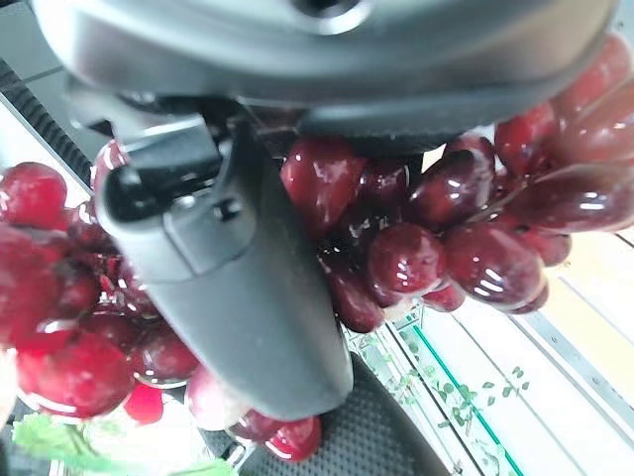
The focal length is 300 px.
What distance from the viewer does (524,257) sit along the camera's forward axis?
0.262 ft

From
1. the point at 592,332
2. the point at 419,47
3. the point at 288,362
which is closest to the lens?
the point at 419,47

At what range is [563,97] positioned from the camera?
0.082 m

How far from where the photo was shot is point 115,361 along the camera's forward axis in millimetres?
89

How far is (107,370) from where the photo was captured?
0.288 ft

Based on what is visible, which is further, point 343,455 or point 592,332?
point 592,332

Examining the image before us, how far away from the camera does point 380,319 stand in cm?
9.4

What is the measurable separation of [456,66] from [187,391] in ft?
0.343

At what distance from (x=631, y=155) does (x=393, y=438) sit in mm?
107

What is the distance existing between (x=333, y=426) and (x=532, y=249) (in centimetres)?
8.8

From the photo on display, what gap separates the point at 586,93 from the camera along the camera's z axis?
0.079 metres

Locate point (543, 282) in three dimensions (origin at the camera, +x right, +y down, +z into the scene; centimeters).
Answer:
(6.4, 1.0, 8.5)

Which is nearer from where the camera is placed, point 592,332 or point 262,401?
point 262,401

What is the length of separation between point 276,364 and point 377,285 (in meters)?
0.035

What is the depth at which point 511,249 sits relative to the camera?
8.0 cm

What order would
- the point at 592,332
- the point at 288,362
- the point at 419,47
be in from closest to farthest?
the point at 419,47 < the point at 288,362 < the point at 592,332

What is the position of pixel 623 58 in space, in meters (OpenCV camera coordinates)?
(0.078, -0.048, 0.073)

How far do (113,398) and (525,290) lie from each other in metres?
0.124

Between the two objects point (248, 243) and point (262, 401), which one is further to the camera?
point (262, 401)

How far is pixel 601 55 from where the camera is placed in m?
0.073

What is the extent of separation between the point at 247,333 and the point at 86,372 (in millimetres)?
59

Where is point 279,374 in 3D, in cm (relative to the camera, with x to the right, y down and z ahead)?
(-0.9, 3.1, 7.2)

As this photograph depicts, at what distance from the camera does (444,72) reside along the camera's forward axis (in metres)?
0.046
